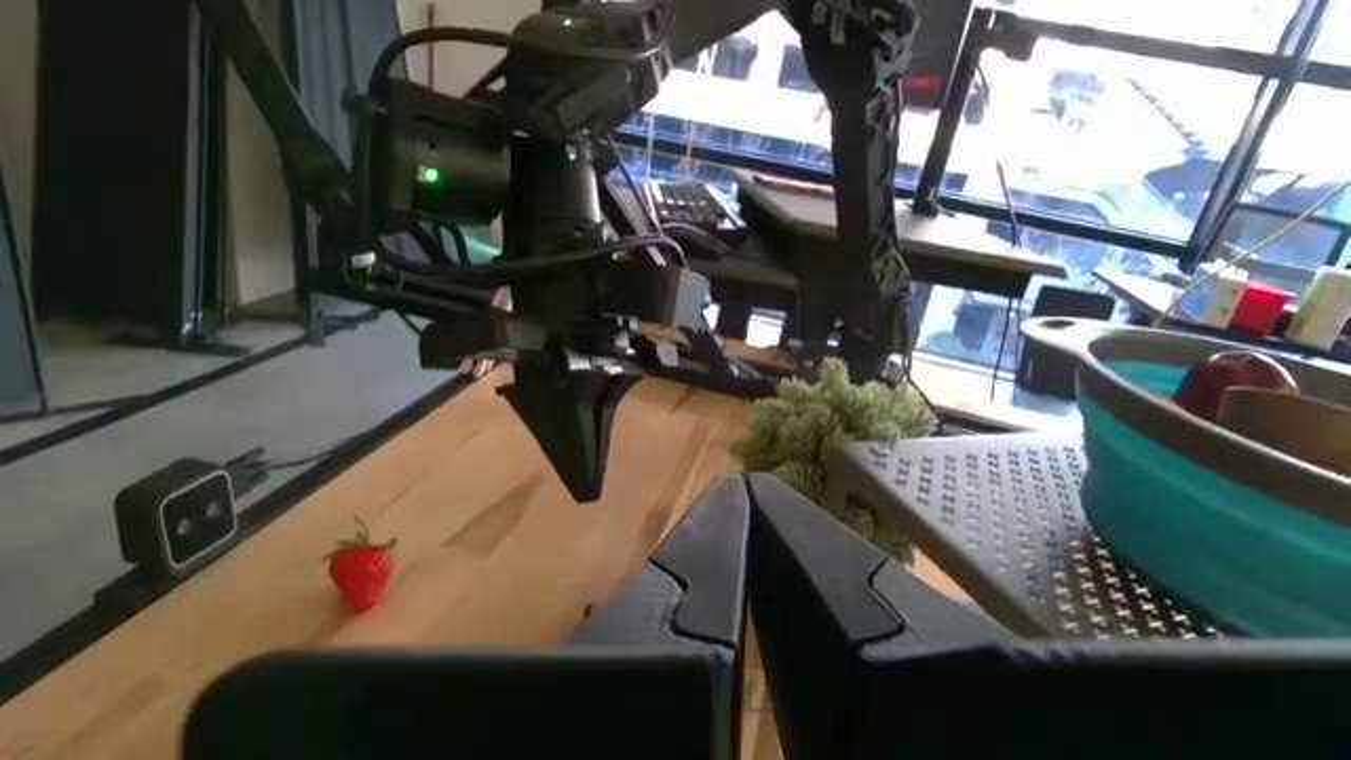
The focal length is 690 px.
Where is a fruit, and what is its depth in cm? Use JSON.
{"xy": [359, 560], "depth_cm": 36.5}
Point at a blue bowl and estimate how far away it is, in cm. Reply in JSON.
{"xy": [1216, 514], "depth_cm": 23.1}
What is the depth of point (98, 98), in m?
2.280
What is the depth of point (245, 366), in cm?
238.0
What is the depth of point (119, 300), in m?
2.461
